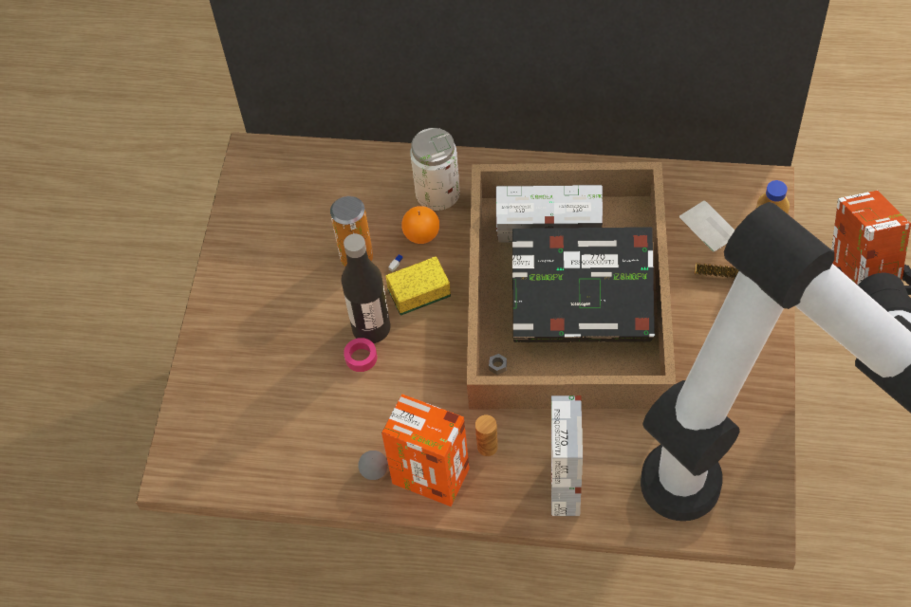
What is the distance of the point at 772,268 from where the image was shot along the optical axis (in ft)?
5.392

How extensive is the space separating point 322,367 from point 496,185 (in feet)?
1.351

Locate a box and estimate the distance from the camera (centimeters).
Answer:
(426, 450), 192.5 centimeters

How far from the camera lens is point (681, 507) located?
6.559ft

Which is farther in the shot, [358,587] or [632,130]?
[358,587]

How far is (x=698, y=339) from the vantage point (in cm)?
218.2

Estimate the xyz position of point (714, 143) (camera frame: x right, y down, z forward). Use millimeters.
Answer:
(441, -273, 2453)

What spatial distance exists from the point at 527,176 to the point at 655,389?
42.8 centimetres

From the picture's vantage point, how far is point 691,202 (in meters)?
2.318

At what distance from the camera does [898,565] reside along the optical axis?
9.091 ft

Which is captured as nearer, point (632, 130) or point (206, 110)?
point (632, 130)

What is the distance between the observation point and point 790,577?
2770mm

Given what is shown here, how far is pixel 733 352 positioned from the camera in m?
1.755

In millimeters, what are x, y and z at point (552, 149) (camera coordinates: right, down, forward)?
(170, -270, 2520)

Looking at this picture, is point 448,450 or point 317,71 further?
point 317,71

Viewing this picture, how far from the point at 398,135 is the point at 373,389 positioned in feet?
1.860

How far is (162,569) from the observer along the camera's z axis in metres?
2.848

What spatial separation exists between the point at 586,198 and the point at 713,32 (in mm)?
328

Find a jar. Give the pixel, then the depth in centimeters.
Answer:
(435, 169), 223.8 centimeters
